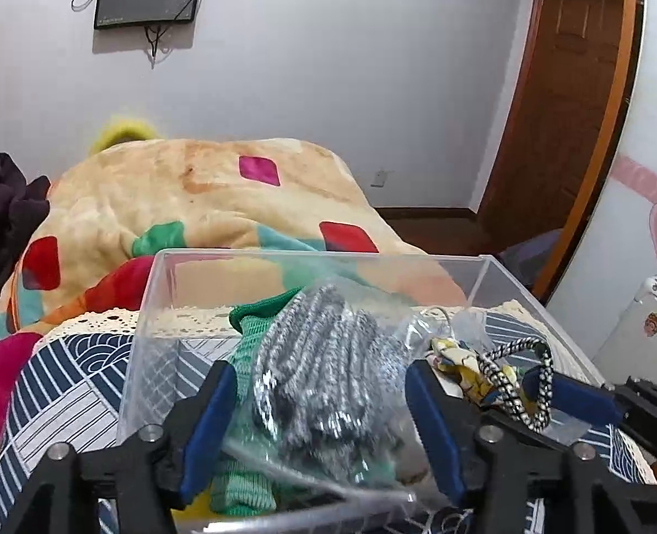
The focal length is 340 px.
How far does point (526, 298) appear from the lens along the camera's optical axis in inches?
8.60

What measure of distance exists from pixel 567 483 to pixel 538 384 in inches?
3.72

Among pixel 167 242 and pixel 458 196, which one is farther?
pixel 458 196

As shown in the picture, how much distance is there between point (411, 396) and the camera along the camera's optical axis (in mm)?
104

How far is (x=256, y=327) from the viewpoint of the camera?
162mm

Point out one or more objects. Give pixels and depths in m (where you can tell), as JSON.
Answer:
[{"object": "wooden door", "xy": [559, 89], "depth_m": 1.435}, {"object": "clear plastic box", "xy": [188, 284]}, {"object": "black-and-white braided cord", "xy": [510, 382]}, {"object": "colourful plush blanket", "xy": [188, 200], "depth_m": 0.539}]

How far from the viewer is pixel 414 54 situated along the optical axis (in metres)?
1.444

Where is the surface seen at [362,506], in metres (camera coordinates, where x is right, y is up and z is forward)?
(0.011, -0.075, 0.088)

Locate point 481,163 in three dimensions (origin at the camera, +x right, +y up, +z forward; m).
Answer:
(1.050, 0.720, 2.093)

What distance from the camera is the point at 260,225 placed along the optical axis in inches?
18.98

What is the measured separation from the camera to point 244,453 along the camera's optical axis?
0.308ft

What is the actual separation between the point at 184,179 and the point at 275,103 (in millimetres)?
948

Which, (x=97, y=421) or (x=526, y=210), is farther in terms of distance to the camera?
(x=526, y=210)

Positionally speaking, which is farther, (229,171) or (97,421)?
(229,171)

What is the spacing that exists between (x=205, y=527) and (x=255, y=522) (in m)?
0.015

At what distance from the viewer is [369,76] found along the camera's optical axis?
1439mm

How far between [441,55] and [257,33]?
99.3 cm

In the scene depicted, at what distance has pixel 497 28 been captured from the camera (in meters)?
1.504
